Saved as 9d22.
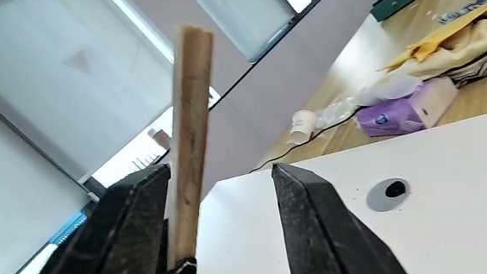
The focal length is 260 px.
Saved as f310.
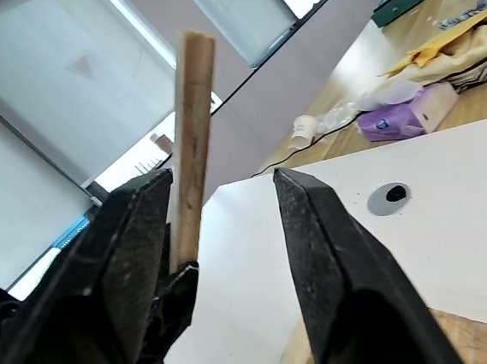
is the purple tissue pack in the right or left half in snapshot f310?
right
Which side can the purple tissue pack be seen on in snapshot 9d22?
right
